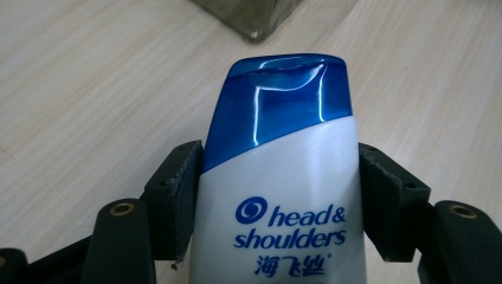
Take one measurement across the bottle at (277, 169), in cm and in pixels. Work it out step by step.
True span ≈ 5.0 cm
Opposite edges: (203, 169), (358, 169)
Span in the image = 358 − 203 = 155 px
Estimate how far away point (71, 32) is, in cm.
16.1
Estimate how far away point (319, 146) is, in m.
0.076
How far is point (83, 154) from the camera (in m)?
0.138
